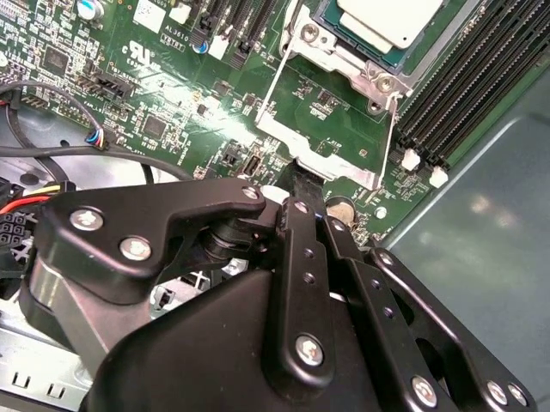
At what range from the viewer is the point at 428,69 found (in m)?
0.173

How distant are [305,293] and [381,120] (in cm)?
14.0

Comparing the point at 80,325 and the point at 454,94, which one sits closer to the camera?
the point at 80,325

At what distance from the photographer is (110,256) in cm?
6.5

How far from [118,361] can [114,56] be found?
0.170m

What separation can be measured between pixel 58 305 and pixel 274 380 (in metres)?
0.046

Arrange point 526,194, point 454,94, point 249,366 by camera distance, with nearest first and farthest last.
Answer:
point 249,366 → point 526,194 → point 454,94

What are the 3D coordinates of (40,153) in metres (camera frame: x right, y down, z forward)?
(-0.127, -0.028, 0.183)

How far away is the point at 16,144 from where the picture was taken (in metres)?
0.196

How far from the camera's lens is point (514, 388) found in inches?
3.37

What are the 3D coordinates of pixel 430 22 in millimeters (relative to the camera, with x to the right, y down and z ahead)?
(75, -87, 161)

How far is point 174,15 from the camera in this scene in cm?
14.6

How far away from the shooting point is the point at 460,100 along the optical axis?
18.0 centimetres

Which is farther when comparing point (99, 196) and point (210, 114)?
point (210, 114)

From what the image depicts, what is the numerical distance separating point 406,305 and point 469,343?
0.065 feet

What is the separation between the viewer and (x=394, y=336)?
0.255 feet

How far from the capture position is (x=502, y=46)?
0.545 feet

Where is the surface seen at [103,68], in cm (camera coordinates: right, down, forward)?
(-9.0, -7.2, 17.9)

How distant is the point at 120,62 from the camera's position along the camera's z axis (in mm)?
177

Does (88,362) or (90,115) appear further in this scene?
(90,115)

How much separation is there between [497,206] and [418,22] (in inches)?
3.92

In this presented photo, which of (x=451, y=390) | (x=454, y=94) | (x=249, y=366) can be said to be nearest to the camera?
(x=249, y=366)

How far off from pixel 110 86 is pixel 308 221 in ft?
0.438
